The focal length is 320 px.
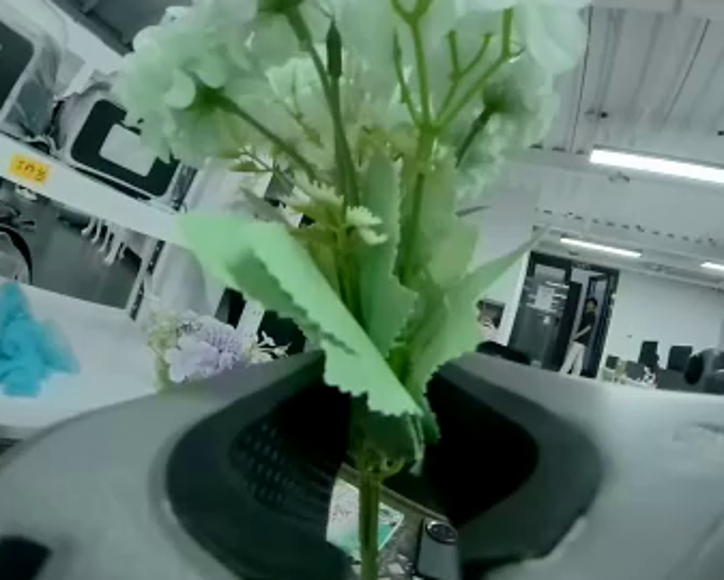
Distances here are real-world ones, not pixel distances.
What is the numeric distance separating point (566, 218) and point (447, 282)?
17.106 feet

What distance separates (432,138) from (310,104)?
4.0cm

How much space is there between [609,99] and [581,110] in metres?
0.28

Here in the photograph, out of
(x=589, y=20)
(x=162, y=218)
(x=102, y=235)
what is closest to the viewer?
(x=162, y=218)

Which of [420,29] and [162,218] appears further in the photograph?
[162,218]

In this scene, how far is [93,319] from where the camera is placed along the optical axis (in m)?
0.89

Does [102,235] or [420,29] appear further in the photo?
[102,235]

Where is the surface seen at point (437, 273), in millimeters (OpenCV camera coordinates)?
(23, -4, 99)

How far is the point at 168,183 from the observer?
672 mm

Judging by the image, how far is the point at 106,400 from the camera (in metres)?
0.59

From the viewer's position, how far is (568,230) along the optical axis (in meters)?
4.27

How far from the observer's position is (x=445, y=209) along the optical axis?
9.3 centimetres

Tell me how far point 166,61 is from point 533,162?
12.141 ft

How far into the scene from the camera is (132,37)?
0.65 metres

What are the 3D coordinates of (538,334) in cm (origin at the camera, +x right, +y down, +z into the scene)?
(262.9, 76.9, 472.2)

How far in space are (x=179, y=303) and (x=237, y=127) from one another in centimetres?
120.0

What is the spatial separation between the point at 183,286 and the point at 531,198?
438.1 cm

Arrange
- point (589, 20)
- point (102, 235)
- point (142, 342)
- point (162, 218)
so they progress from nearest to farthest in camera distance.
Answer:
point (162, 218), point (142, 342), point (589, 20), point (102, 235)

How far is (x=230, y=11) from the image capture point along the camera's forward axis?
0.239 feet

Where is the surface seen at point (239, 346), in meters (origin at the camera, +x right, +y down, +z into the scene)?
(-0.144, 0.072, 0.386)

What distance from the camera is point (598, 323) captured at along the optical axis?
15.040ft

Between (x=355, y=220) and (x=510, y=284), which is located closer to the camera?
(x=355, y=220)

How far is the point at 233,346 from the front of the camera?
0.38 metres
